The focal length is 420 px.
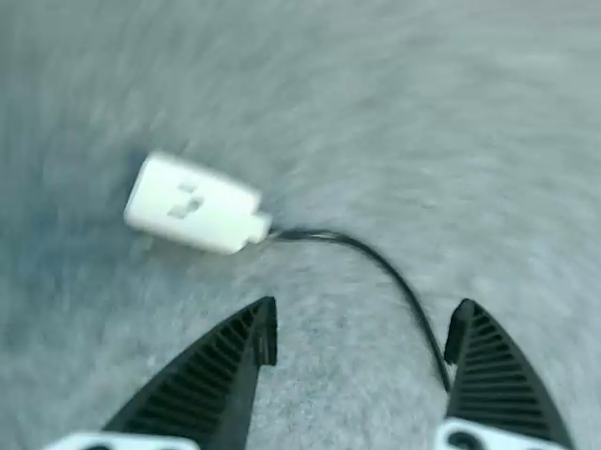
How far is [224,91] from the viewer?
225 millimetres

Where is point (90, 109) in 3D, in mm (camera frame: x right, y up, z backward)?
(-107, 57, -207)

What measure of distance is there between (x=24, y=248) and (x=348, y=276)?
14.7 cm

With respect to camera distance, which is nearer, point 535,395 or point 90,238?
point 535,395

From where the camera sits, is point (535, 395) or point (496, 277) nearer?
point (535, 395)

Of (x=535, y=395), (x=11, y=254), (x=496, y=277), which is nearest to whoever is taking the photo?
(x=535, y=395)

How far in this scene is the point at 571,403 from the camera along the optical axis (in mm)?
228

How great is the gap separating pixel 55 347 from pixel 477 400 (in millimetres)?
170

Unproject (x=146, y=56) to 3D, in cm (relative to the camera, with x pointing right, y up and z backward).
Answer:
(-8.5, 8.8, -22.0)

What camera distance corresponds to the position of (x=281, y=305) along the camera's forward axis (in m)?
0.203

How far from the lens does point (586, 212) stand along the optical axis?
260 millimetres

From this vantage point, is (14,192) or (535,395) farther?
(14,192)

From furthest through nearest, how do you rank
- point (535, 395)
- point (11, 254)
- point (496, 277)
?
point (496, 277), point (11, 254), point (535, 395)

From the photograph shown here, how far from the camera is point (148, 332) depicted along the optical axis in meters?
0.188

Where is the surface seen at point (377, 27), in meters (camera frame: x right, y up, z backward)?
(0.041, 0.122, -0.260)

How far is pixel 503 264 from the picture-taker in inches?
9.33

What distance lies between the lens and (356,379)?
0.203 meters

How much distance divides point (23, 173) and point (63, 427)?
112 millimetres

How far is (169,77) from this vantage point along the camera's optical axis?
220 mm

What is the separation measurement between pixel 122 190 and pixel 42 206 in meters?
0.034

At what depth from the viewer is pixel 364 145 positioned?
0.234 meters

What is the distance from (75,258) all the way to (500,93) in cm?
25.6

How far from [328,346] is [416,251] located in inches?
2.69
